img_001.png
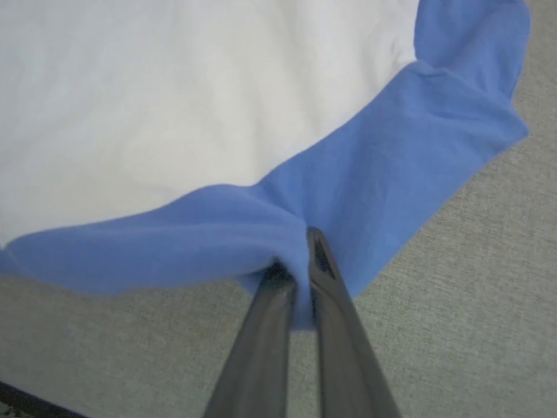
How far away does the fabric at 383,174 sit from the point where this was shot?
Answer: 0.116 m
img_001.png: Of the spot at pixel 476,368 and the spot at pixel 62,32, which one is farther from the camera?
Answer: The spot at pixel 62,32
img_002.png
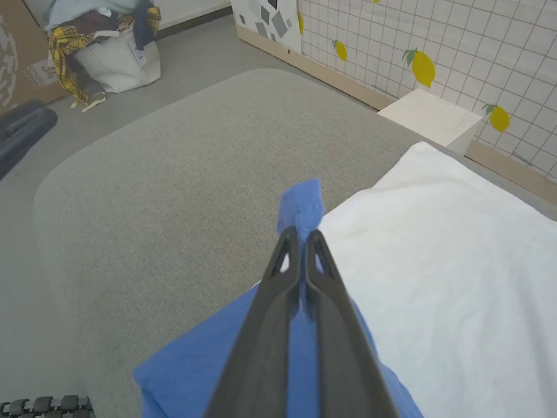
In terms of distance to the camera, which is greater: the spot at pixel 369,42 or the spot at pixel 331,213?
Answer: The spot at pixel 369,42
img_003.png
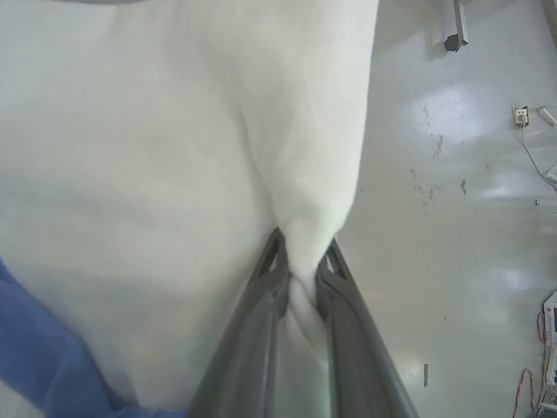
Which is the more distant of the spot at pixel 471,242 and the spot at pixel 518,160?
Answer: The spot at pixel 518,160
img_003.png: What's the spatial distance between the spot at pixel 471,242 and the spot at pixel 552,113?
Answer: 1.440 m
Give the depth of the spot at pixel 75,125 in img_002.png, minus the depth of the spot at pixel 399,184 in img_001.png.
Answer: 1.273 m
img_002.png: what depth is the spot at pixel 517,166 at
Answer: 0.766 m
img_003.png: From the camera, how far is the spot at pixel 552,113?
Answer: 1.726 m
